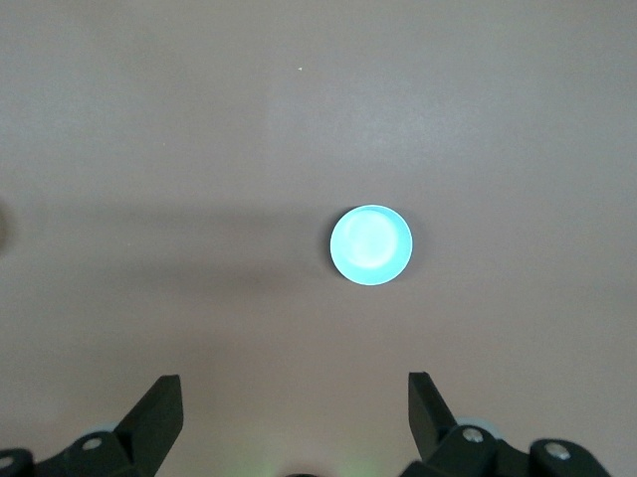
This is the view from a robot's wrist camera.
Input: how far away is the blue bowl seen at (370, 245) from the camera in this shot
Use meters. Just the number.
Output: 0.593
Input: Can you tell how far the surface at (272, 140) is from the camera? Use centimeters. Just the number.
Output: 57.0
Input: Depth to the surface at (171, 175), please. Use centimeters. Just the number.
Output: 58.2
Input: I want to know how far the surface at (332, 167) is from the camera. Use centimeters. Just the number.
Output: 57.7
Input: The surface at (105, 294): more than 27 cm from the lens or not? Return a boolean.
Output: true
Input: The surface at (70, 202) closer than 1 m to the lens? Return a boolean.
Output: true
